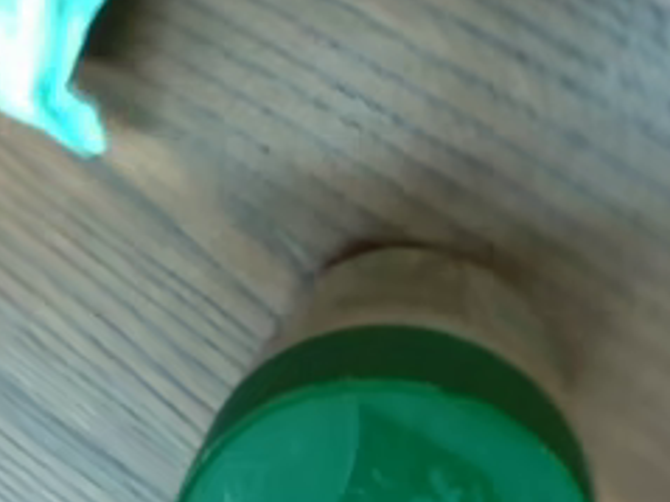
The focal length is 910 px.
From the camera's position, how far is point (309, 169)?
0.673ft

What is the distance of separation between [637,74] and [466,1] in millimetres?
39

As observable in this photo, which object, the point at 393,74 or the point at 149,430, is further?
the point at 149,430

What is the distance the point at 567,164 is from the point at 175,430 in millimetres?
113

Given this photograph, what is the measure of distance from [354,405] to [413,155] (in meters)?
0.088

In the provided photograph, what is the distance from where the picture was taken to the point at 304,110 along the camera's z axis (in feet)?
0.664

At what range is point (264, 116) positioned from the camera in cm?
20.4

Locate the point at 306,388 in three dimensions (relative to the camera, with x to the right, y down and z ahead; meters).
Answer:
(-0.004, 0.019, 0.128)

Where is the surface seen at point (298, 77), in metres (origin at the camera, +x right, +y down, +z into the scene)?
(-0.008, -0.038, 0.201)

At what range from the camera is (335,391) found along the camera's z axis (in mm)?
126

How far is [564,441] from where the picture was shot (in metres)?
0.133

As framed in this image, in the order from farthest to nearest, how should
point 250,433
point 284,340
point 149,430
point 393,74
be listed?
point 149,430, point 393,74, point 284,340, point 250,433

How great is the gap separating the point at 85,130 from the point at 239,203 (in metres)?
0.043

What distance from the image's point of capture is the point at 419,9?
0.195 meters

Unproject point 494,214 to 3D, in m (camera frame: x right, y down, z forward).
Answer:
(0.035, -0.008, 0.202)

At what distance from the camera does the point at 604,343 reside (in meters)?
0.205

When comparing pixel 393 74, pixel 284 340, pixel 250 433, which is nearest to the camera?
pixel 250 433

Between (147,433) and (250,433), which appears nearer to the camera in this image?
(250,433)

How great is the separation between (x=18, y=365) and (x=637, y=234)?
0.151 m

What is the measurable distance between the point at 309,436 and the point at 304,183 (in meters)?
0.089

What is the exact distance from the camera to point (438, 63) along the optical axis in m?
0.197

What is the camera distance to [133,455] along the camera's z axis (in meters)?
0.227

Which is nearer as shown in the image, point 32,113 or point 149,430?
point 32,113
